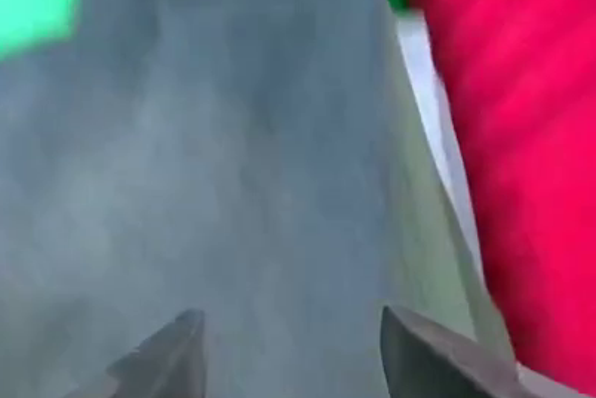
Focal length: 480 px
| the bin located at <587, 183> L-R distance from jaws (m; count left as positive) | -0.149 |
| the bin located at <587, 183> observed depth (m) | 0.225 |
